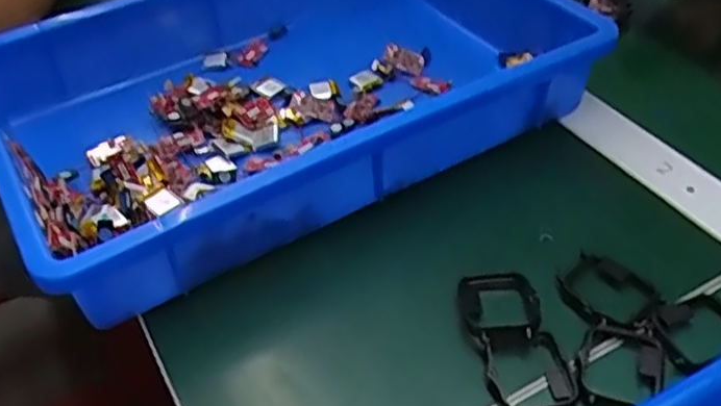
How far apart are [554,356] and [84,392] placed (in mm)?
1257

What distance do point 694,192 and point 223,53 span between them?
0.35 m

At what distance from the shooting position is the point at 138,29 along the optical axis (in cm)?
59.5

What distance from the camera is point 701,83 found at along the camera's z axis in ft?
4.64

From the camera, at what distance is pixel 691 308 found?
0.37 m

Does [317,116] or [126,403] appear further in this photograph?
[126,403]

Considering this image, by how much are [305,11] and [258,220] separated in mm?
258

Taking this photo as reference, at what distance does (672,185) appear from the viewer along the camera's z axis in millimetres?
440

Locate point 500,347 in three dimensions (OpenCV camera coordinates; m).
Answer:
(0.068, 0.070, 0.355)

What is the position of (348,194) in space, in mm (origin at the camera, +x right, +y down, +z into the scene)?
(-7, -5, 415)

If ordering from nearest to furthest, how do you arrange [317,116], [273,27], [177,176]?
[177,176] < [317,116] < [273,27]

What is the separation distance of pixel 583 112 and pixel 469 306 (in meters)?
0.19

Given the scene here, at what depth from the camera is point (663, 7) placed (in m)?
1.47

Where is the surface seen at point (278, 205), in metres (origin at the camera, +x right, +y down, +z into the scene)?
(-0.043, 0.001, 0.384)

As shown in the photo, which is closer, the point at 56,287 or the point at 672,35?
the point at 56,287

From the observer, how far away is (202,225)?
0.36 m

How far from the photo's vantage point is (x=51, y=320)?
52.24 inches

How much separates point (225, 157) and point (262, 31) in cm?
15.4

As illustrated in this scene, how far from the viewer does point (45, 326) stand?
133.9 cm

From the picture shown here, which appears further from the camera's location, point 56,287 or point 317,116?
point 317,116

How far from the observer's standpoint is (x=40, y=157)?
656 millimetres

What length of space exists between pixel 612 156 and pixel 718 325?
13.2 cm

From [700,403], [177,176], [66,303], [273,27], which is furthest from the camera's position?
[66,303]
